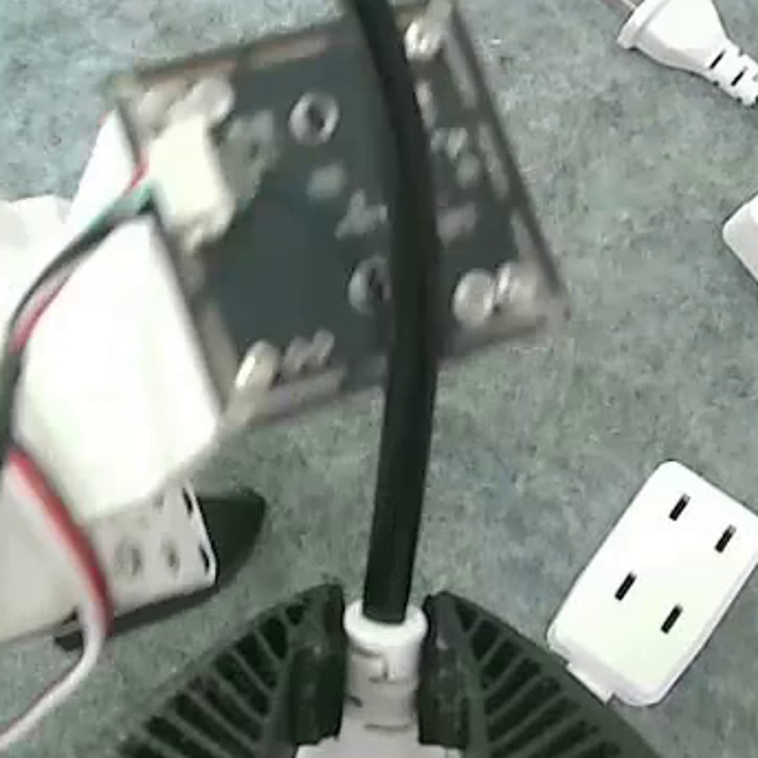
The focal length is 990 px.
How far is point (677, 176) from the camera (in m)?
0.254
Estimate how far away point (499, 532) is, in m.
0.237
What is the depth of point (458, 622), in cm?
12.2
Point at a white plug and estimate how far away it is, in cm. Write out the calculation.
Pixel: (682, 550)
Opposite edges: (598, 549), (713, 630)
Size in pixels = √((713 - 598)² + (630 - 549)²) = 141 px
Physical size ≈ 3.0 cm
Distance = focal length × physical size / size in pixels = 990 × 3.0 / 141 = 21.1 cm
